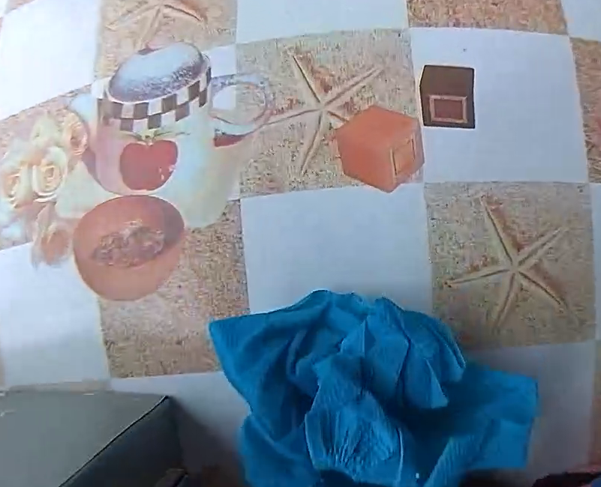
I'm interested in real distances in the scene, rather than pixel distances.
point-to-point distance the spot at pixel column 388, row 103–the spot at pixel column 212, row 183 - 2.7 inches
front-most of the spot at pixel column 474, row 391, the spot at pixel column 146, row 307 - The spot at pixel column 474, row 391
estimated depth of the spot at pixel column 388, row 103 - 6.4 inches
